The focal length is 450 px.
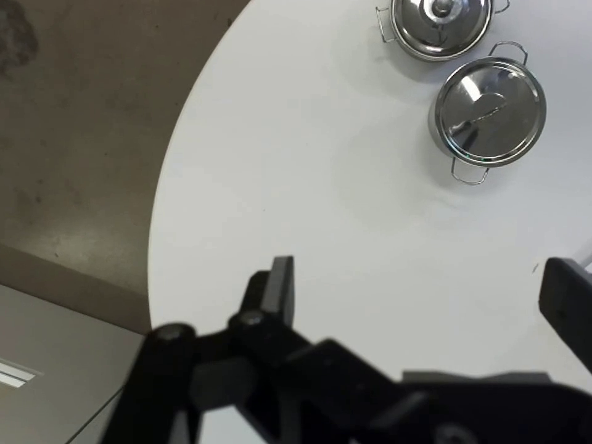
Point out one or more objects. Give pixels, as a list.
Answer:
- thin bent-wire handles [470,183]

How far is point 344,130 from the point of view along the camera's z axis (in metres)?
0.490

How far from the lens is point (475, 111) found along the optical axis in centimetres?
40.3

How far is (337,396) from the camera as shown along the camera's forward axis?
84 millimetres

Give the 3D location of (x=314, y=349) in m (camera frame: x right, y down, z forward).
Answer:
(0.004, 0.027, 0.097)

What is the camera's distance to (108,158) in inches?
50.95

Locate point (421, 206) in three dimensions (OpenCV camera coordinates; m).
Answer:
(0.137, -0.017, 0.485)

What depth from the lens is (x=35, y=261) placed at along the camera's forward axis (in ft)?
4.421

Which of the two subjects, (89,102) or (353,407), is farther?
(89,102)

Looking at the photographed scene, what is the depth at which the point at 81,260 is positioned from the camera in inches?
52.27

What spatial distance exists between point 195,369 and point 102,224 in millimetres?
1313

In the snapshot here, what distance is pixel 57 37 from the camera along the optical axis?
1290 millimetres

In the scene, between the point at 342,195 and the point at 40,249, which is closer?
the point at 342,195

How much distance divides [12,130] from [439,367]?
132.7 centimetres

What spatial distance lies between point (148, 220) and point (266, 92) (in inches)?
34.69

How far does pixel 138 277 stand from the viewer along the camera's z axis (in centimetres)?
130.6

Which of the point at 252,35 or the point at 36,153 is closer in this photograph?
the point at 252,35

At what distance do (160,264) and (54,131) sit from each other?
3.187ft
